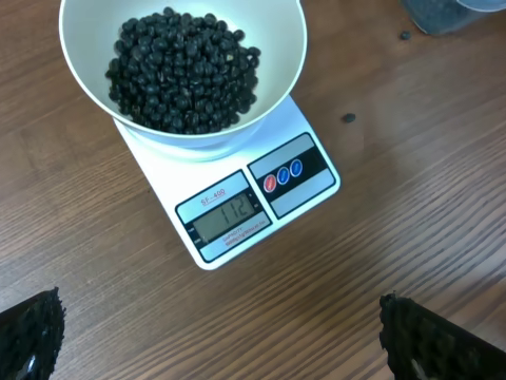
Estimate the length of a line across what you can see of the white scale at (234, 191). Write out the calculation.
Physical size ≈ 14.9 cm
Edges: (160, 199), (303, 116)
Size in pixels = √((303 - 160)² + (199 - 116)²) = 165 px
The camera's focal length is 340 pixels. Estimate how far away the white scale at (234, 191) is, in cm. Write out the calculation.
Depth = focal length × physical size / size in pixels = 340 × 14.9 / 165 = 30.7 cm
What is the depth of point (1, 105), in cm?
30.7
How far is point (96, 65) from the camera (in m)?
0.260
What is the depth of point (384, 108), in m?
0.357
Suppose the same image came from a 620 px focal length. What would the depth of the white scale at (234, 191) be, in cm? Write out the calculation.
Depth = focal length × physical size / size in pixels = 620 × 14.9 / 165 = 56.0 cm
